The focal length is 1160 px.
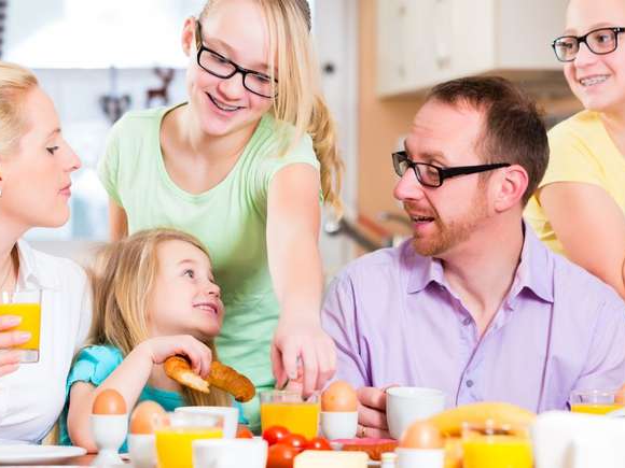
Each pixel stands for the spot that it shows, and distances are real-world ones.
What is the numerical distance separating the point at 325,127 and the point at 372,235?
3.57 metres

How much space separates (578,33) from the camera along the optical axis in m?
2.49

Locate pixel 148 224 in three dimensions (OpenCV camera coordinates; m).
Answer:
(-0.36, -0.02, 2.52)

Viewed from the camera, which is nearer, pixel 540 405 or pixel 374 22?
pixel 540 405

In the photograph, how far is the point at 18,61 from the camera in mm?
6009

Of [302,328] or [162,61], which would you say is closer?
[302,328]

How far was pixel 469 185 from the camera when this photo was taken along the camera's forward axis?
2.32 metres

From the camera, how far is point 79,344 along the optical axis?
227 centimetres

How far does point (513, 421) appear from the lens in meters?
1.39

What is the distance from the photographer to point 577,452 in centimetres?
110

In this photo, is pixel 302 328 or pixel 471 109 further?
pixel 471 109

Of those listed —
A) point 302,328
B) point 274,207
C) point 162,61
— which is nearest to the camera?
point 302,328

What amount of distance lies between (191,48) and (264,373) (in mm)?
708

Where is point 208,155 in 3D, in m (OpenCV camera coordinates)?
(-0.22, -0.17, 2.47)

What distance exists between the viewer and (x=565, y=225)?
2.45 m

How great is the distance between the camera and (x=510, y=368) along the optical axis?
7.53 feet

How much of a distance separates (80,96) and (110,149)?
3.55 metres

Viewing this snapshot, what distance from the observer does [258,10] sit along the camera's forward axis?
88.5 inches

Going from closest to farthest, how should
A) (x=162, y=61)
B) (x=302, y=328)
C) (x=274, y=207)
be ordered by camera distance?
(x=302, y=328) < (x=274, y=207) < (x=162, y=61)

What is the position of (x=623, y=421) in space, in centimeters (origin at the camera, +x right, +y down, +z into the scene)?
(30, 18, 111)

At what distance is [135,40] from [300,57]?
3.90 meters

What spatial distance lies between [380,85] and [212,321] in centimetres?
391

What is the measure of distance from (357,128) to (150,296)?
3979mm
